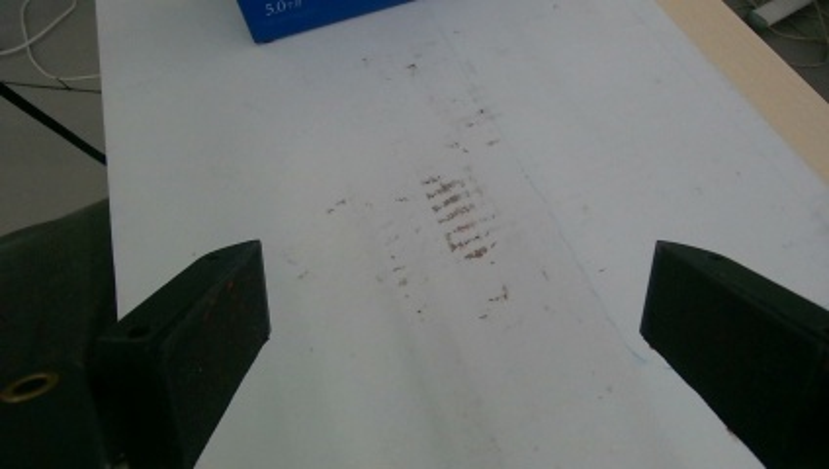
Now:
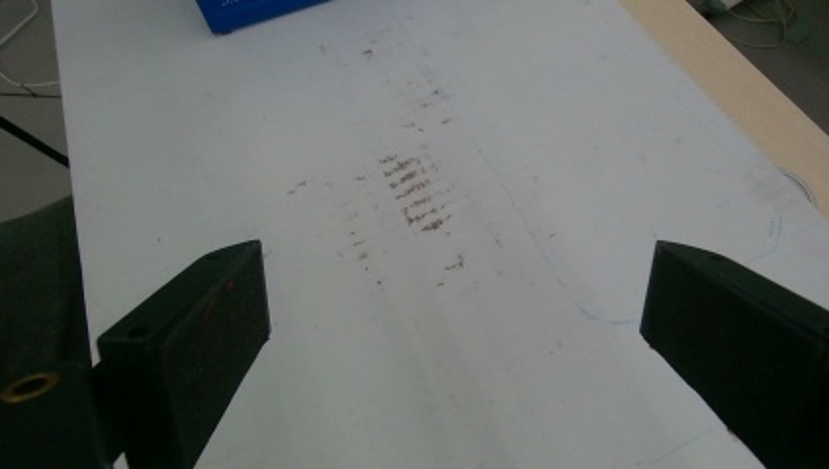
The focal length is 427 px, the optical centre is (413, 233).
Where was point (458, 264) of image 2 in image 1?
[502, 296]
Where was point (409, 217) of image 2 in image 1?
[452, 244]
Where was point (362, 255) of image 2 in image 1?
[402, 281]
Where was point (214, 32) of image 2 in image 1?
[256, 41]
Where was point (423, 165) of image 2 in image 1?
[467, 188]
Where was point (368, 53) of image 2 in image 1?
[412, 68]
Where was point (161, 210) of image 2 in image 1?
[197, 222]
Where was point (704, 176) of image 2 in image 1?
[766, 214]
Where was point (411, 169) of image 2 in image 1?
[455, 191]
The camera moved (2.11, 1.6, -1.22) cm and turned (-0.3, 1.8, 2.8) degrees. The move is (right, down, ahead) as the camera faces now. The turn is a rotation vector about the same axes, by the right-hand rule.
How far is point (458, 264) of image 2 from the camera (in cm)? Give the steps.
Same point in image 1: (502, 296)
Lens distortion: small
With the camera's turn undone = (502, 296) rotated by (0.3, -1.8, -2.8) degrees = (491, 289)
Parallax in x = 491 - 458 = 33 px
Pixels from centre = 491 - 413 = 78 px
Depth = (focal length * move right - pixels from centre * move ahead) / parallax = (427 * 2.11 - 78 * (-1.22)) / 33 = (900.97 - (-95.16)) / 33 = 996.13 / 33 = 30.2 cm
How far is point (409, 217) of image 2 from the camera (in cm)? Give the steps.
Same point in image 1: (452, 244)
Lens distortion: small
With the camera's turn undone = (452, 244) rotated by (0.3, -1.8, -2.8) degrees = (439, 240)
Parallax in x = 439 - 409 = 30 px
Pixels from centre = 439 - 413 = 26 px
Depth = (focal length * move right - pixels from centre * move ahead) / parallax = (427 * 2.11 - 26 * (-1.22)) / 30 = (900.97 - (-31.72)) / 30 = 932.69 / 30 = 31.1 cm
